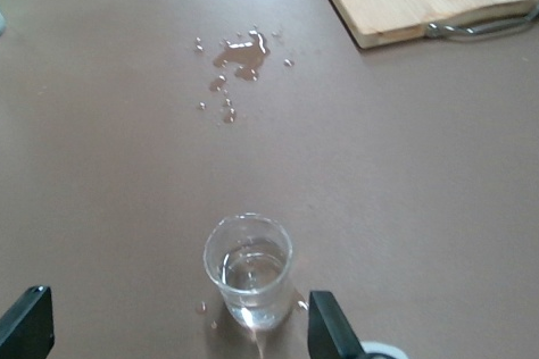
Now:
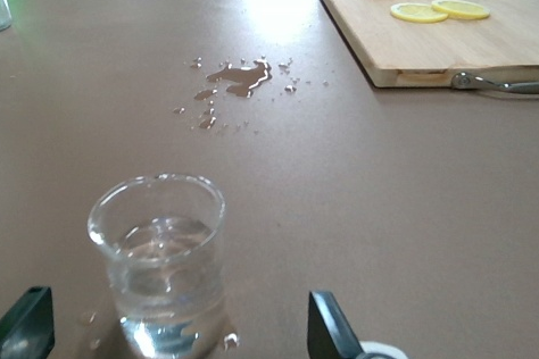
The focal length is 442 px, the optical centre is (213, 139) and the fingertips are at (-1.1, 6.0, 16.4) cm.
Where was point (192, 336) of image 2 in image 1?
[276, 311]
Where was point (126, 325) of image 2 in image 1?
[233, 309]
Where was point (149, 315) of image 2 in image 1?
[249, 304]
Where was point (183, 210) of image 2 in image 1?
[257, 233]
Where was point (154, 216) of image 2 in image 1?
[238, 240]
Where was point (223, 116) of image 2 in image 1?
[240, 106]
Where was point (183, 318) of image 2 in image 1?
[267, 302]
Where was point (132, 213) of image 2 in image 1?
[224, 243]
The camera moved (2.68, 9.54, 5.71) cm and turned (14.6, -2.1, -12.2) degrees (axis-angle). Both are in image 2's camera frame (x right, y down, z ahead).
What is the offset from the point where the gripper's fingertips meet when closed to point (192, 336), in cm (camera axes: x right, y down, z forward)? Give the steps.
In image 1: (276, 311)
Lens distortion: small
Without the rotation = (276, 311) rotated by (-14.6, 2.1, 12.2) degrees = (246, 473)
Parallax in y = 473 − 336 = 137 px
Pixels from centre = 473 − 139 = 334 px
Depth = (focal length × move down − pixels from centre × move ahead) ÷ parallax = (442 × 9.54 − 334 × 5.71) ÷ 137 = (4216.68 − 1907.14) ÷ 137 = 2309.54 ÷ 137 = 16.9 cm
Right of the camera = (x − centre x) × depth ÷ focal length = (192 − 213) × 16.9 ÷ 442 = -0.8 cm
Down from the camera = (y − centre y) × depth ÷ focal length = (336 − 139) × 16.9 ÷ 442 = 7.5 cm
From the fingertips = (right, down, depth) − fingertips = (-0.8, 7.5, 16.9) − (-1.1, 6.0, 16.4) = (0.3, 1.5, 0.5) cm
Between the fingers? maybe
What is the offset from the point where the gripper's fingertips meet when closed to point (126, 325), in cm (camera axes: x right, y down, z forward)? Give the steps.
In image 1: (233, 309)
Lens distortion: small
Without the rotation = (233, 309) rotated by (-14.6, 2.1, 12.2) degrees = (198, 458)
Parallax in y = 458 − 325 = 133 px
Pixels from centre = 458 − 139 = 319 px
Depth = (focal length × move down − pixels from centre × move ahead) ÷ parallax = (442 × 9.54 − 319 × 5.71) ÷ 133 = (4216.68 − 1821.49) ÷ 133 = 2395.19 ÷ 133 = 18.0 cm
Right of the camera = (x − centre x) × depth ÷ focal length = (126 − 213) × 18.0 ÷ 442 = -3.5 cm
Down from the camera = (y − centre y) × depth ÷ focal length = (325 − 139) × 18.0 ÷ 442 = 7.6 cm
From the fingertips = (right, down, depth) − fingertips = (-3.5, 7.6, 18.0) − (-1.1, 6.0, 16.4) = (-2.4, 1.6, 1.6) cm
Between the fingers? no
